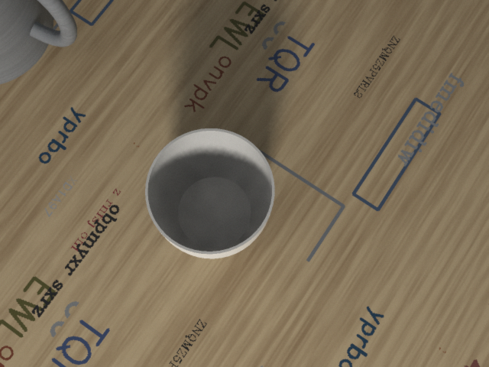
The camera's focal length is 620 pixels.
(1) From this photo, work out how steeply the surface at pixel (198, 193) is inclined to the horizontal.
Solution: 0°
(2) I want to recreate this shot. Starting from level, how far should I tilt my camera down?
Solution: 76°
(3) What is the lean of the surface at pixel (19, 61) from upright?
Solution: 1°
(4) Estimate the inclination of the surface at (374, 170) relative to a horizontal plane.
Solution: 0°
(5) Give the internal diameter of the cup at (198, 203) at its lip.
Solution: 2.6 in
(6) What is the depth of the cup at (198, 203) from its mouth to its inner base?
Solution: 2.3 in
